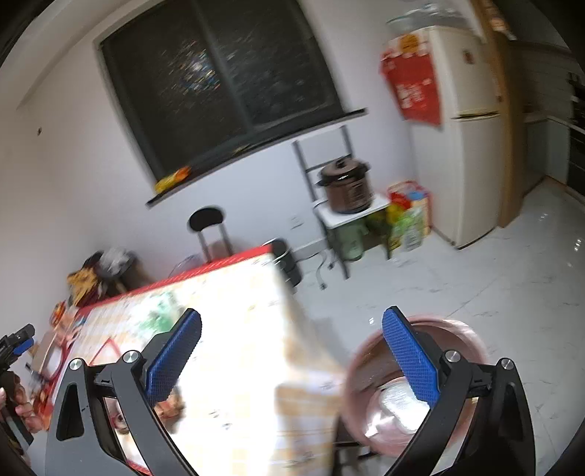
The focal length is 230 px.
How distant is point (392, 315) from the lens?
0.100 m

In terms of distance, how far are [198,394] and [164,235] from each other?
1.369 meters

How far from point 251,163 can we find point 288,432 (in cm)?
136.3

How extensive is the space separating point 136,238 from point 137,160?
1.908 ft

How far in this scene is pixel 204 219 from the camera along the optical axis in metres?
1.170

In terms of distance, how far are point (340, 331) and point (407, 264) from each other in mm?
626

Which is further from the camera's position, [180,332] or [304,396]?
[304,396]

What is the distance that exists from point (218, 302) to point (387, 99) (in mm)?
1580

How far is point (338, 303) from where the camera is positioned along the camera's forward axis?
130.7 cm

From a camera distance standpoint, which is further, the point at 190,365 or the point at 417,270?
the point at 417,270

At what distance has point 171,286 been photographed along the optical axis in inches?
27.32

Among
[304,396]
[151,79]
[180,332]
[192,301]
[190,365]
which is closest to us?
[180,332]

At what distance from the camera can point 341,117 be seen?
4.266ft

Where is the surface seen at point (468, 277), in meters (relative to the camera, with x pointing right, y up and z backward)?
(1.056, -0.228, -1.050)

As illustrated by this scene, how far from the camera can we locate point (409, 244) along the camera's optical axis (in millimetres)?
1401

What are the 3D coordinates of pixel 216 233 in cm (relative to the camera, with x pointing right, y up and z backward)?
(-52.9, 3.5, -153.0)

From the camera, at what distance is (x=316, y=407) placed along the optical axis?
30.5 cm

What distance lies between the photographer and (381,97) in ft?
4.111

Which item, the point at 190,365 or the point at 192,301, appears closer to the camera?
the point at 190,365

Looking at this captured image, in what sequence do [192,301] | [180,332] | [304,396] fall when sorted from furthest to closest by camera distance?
[192,301] → [304,396] → [180,332]

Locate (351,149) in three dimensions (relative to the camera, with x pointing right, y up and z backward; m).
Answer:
(0.394, 0.589, -1.410)

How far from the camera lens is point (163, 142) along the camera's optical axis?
1.254 m

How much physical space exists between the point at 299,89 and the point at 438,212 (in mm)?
1263
